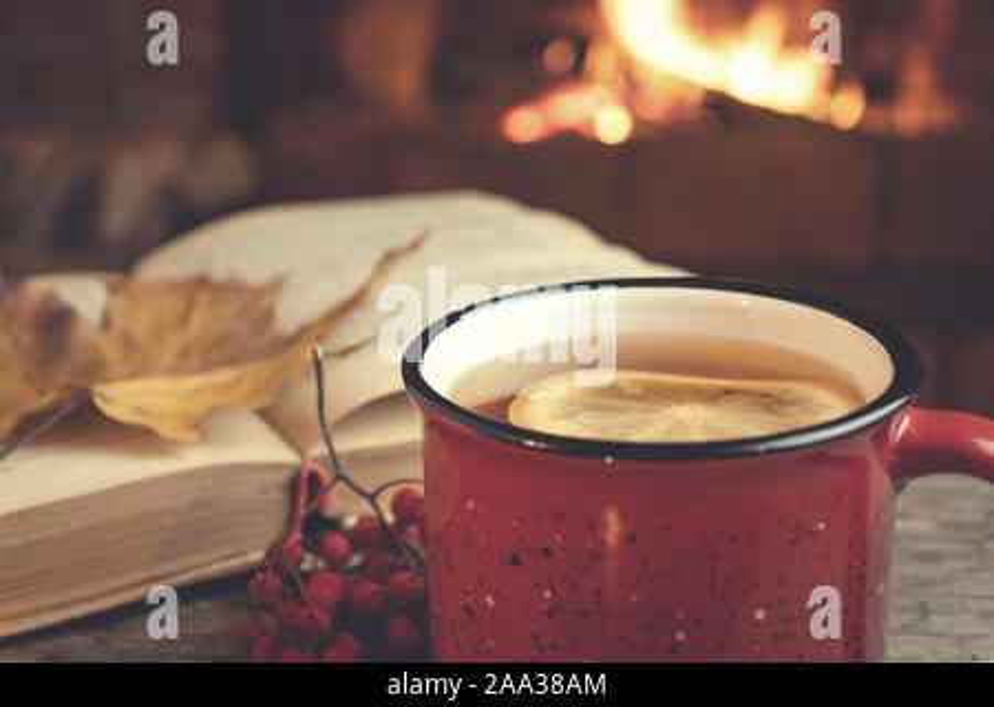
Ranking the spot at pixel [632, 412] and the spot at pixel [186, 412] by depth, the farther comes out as the spot at pixel [186, 412].
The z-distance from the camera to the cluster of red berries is 362 millimetres.
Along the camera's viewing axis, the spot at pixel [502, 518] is 301 millimetres out.
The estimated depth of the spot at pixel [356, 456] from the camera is 397 millimetres.
